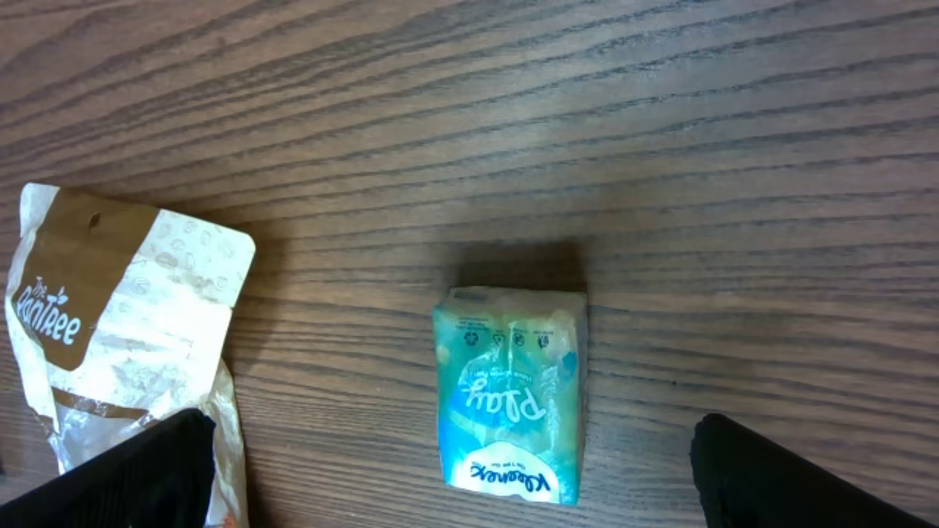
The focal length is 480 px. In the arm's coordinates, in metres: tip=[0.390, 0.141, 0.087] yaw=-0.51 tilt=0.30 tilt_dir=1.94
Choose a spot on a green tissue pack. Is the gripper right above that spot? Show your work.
Green tissue pack: pixel (511, 398)
Spot straight below the gripper: (503, 344)
Offset right in the image ~ 0.003 m
Offset up in the image ~ -0.016 m
Image right, in the arm's axes = (cos(yaw), sin(yaw)) = (cos(-0.51), sin(-0.51)) = (0.873, -0.488)
Image up, in the arm's axes = (-sin(yaw), cos(yaw)) = (0.488, 0.873)
Move = offset right * image right + offset up * image up = 0.003 * (0.873, -0.488) + (-0.016) * (0.488, 0.873) = (-0.005, -0.015) m
Target = tip + move = (0.390, 0.141) + (-0.005, -0.015) = (0.385, 0.126) m
Distance to move = sqrt((-0.005)**2 + (-0.015)**2) = 0.016 m
Lined up (within 0.02 m)? 0.016 < 0.02, so yes
